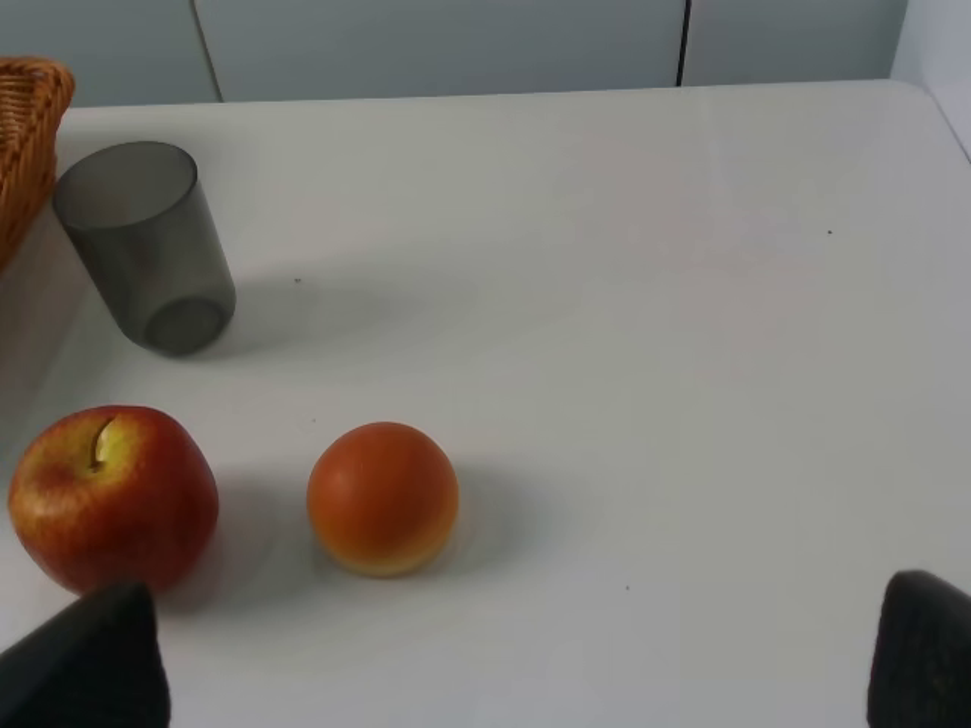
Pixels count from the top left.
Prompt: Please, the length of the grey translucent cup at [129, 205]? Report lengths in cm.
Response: Approximately 11.1 cm.

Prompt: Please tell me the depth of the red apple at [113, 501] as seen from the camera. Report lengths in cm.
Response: Approximately 36.6 cm.

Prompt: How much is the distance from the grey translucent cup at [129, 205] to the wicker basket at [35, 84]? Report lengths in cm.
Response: Approximately 16.0 cm.

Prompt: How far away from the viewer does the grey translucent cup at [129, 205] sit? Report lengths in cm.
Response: Approximately 49.2 cm.

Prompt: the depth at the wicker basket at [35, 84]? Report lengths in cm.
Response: Approximately 58.4 cm.

